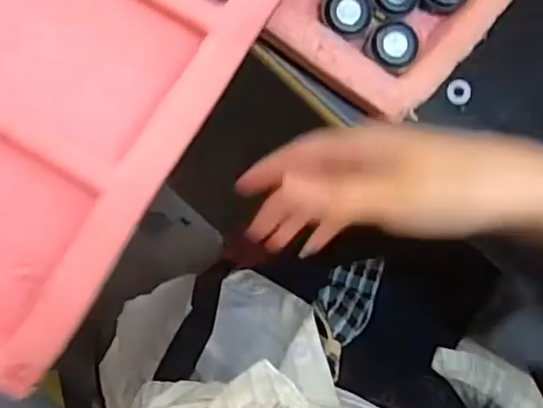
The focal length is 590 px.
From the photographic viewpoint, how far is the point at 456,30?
13.89 inches

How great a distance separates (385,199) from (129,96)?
134mm

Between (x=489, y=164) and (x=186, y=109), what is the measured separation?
0.451 feet

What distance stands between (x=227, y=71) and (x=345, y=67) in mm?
84

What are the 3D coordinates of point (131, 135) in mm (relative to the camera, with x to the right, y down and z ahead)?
(-68, -33, 282)

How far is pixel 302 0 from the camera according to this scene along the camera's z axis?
0.35 meters

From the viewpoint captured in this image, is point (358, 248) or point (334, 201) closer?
point (334, 201)

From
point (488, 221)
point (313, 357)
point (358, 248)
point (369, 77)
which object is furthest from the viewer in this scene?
point (358, 248)

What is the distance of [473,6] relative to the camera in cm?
35.4

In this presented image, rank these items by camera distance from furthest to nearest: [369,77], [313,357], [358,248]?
1. [358,248]
2. [313,357]
3. [369,77]

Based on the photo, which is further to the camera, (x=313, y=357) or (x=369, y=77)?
(x=313, y=357)

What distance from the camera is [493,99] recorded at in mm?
376

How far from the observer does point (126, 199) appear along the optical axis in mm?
275

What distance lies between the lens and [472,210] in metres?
0.24

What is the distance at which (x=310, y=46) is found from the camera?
339mm

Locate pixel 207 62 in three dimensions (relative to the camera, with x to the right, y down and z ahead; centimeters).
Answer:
(-3.2, -6.9, 28.6)

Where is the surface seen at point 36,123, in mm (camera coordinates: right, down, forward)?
(-115, -39, 280)

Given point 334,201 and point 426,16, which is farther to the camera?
point 426,16

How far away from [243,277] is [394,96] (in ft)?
0.81

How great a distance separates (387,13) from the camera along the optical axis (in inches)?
13.75

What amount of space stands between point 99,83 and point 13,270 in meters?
0.10

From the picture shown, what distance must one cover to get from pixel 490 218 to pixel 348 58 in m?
0.14

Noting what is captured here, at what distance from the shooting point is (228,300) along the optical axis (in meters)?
0.49
